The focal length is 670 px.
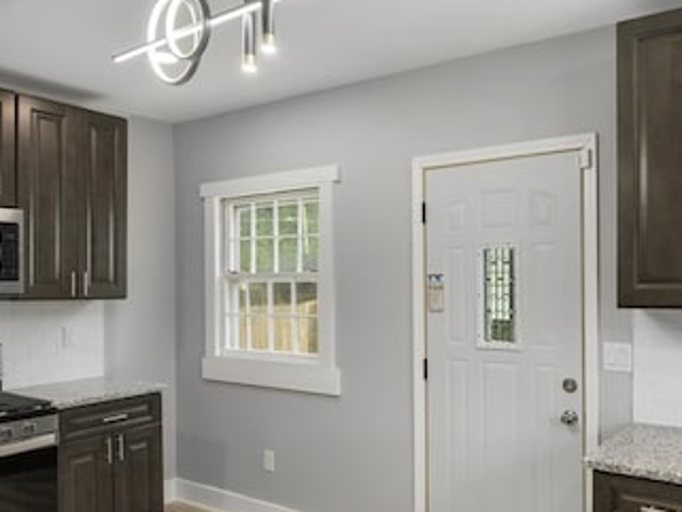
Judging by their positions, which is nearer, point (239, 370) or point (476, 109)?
point (476, 109)

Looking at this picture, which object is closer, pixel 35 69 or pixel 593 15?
pixel 593 15

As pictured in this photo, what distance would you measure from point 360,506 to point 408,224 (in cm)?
159

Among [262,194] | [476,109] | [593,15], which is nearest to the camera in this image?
[593,15]

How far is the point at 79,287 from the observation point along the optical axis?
12.7 feet

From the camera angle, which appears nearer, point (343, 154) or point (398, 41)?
point (398, 41)

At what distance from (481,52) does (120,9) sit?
162 cm

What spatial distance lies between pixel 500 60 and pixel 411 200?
2.73ft

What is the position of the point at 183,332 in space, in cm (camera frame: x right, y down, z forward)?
(-107, 53, 474)

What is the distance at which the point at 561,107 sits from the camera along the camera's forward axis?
2.98m

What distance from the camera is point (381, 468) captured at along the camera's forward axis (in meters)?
3.61

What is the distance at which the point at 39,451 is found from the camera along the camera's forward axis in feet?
10.9

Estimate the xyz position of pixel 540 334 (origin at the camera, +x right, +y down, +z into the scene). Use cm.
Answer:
(93, 36, 301)

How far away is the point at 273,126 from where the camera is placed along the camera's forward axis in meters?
4.21

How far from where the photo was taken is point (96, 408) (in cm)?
362

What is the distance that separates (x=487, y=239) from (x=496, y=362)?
599mm

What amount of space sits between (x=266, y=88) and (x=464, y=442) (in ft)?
7.39

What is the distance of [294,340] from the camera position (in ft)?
13.6

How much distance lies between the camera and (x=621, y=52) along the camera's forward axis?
2469mm

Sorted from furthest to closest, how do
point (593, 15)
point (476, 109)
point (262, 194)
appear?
point (262, 194), point (476, 109), point (593, 15)

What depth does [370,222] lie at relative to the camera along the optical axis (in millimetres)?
3695

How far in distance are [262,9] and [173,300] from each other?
332 centimetres

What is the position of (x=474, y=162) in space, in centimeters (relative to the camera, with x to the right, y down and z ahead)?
(67, -46, 326)
